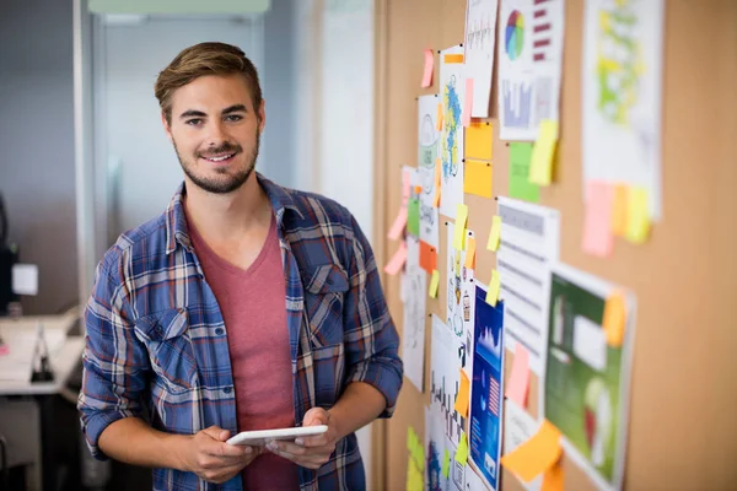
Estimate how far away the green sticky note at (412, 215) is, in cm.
227.3
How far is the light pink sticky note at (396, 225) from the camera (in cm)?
240.4
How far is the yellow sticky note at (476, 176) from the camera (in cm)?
163.4
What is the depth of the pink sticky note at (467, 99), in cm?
168.3
